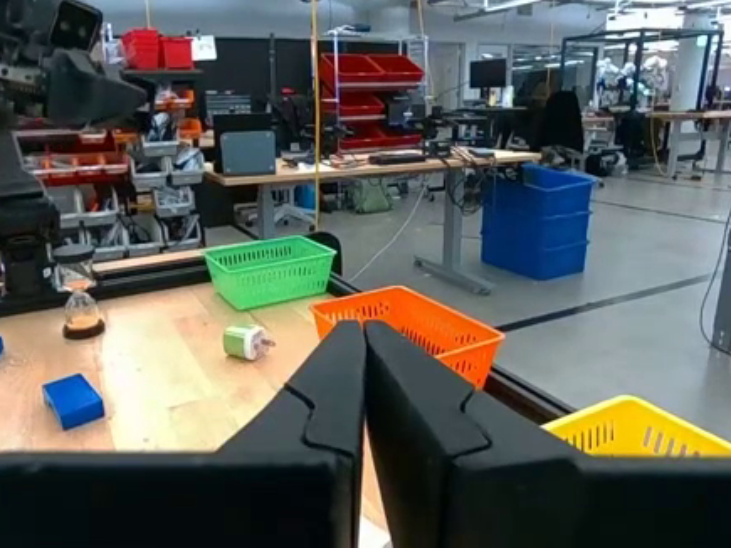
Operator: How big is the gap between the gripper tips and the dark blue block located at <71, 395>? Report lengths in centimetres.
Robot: Distance is 42.1 centimetres.
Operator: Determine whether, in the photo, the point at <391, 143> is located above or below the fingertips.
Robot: The point at <391, 143> appears above the fingertips in the photo.
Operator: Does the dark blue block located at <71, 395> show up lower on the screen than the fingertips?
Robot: Yes.
